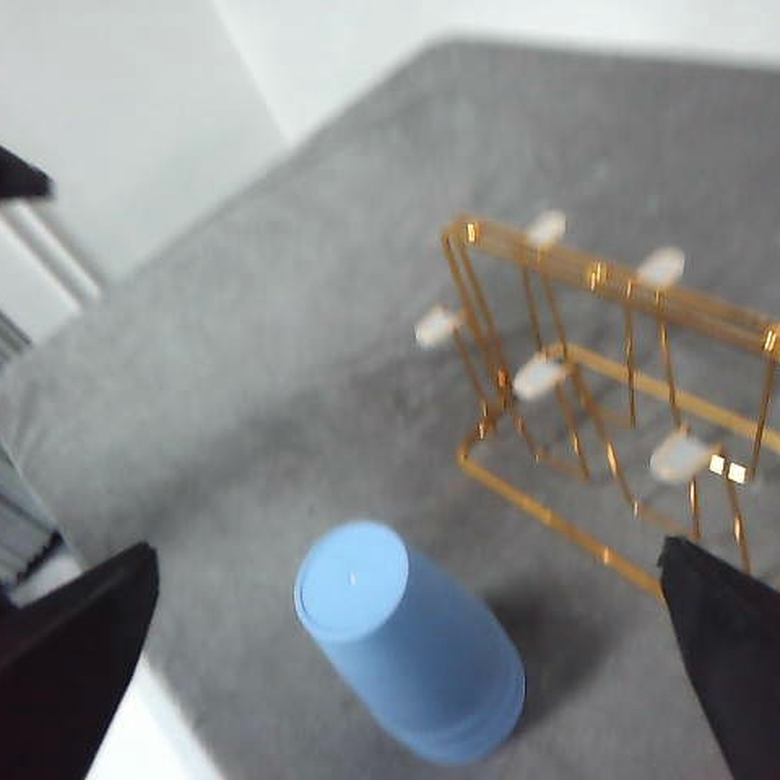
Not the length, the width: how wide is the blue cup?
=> It measures about 7 cm.
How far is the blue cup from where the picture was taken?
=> Roughly 33 cm from the viewpoint.
